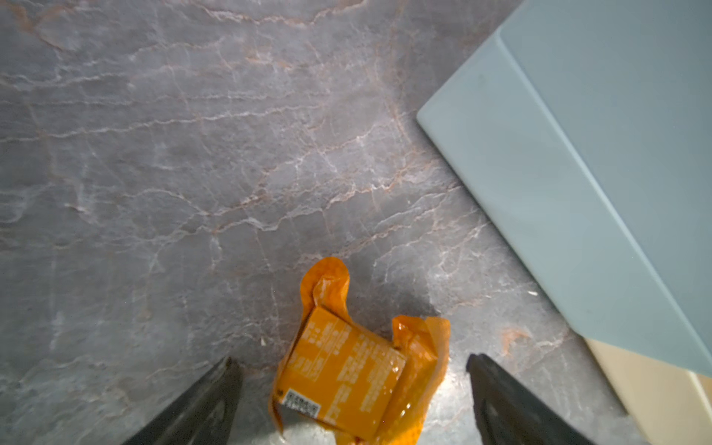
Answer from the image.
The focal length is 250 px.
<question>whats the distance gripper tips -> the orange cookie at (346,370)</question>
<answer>It's 0.006 metres.</answer>
